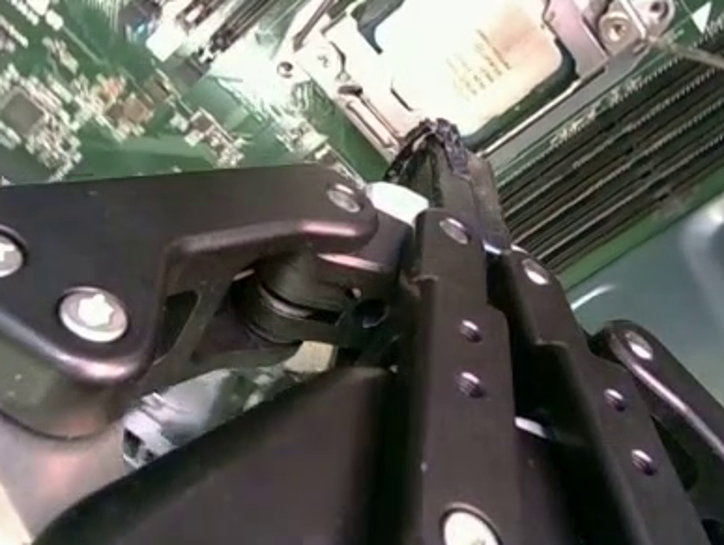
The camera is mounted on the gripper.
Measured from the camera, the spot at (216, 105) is 23 cm away.
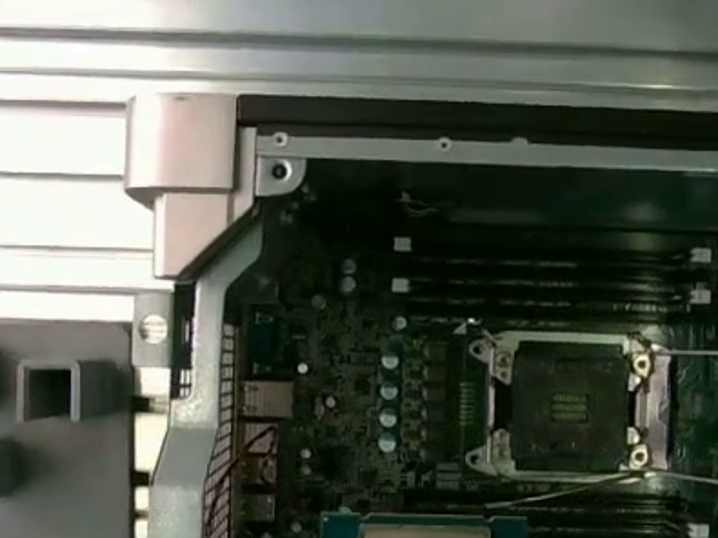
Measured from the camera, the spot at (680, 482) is 35 cm away.
